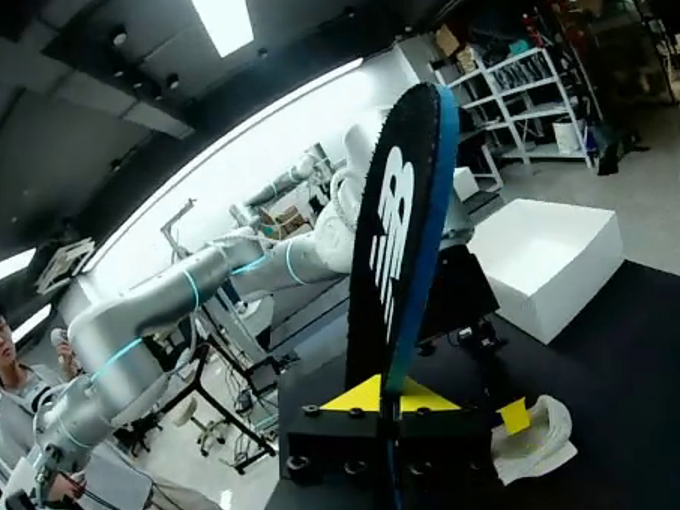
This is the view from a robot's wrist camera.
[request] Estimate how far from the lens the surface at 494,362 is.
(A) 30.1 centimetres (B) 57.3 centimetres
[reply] (B) 57.3 centimetres
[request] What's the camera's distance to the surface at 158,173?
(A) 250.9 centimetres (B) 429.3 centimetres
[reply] (B) 429.3 centimetres
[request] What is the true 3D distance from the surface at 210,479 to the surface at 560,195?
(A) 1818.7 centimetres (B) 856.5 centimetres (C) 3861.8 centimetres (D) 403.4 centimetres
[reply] (D) 403.4 centimetres
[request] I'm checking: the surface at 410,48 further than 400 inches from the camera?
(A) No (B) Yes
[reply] (A) No
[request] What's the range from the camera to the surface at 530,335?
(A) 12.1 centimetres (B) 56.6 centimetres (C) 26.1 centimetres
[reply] (B) 56.6 centimetres
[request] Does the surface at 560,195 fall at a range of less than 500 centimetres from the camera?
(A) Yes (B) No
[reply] (A) Yes
